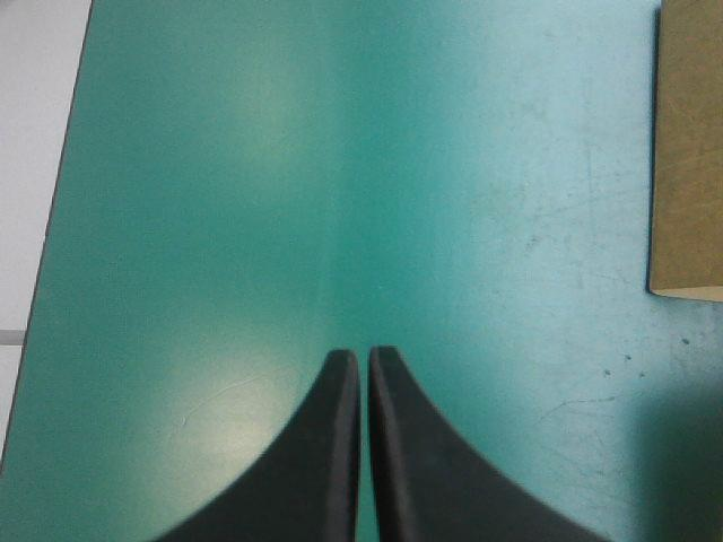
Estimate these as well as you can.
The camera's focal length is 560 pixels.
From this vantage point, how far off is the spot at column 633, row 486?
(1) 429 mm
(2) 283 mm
2

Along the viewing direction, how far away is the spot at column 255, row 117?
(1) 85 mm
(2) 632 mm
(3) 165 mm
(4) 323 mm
4

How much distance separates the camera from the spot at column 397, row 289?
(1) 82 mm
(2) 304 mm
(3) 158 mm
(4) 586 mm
2

